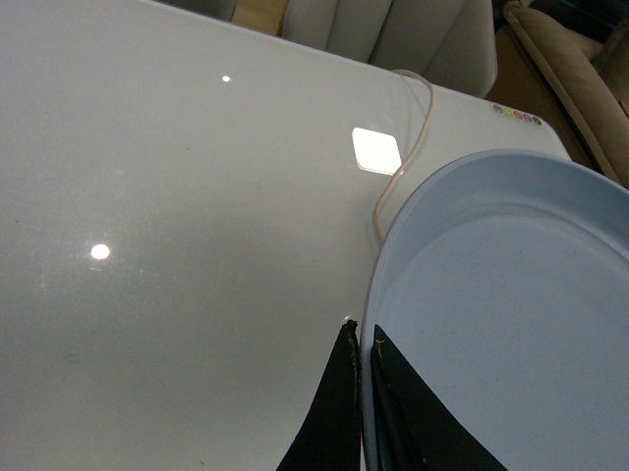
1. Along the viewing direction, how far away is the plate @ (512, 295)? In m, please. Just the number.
0.145
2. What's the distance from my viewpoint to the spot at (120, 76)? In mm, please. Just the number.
463
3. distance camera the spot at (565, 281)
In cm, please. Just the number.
15.8
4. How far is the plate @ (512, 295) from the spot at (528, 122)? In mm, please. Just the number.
791
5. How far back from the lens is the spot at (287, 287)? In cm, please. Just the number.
39.5
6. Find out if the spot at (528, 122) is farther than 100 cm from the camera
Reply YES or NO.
NO
